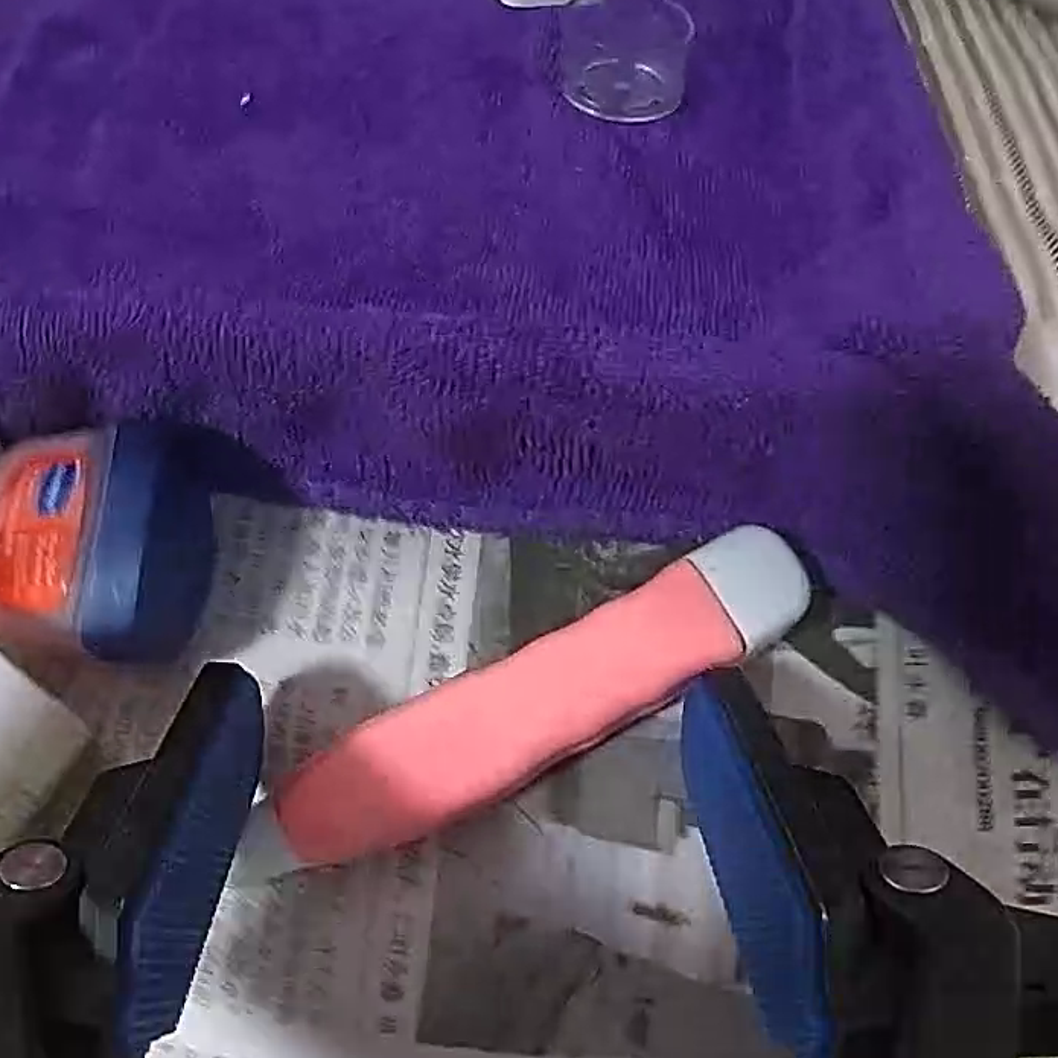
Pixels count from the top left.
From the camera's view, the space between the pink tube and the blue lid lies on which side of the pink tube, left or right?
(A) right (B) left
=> B
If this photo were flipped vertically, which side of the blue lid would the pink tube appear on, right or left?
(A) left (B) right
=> B
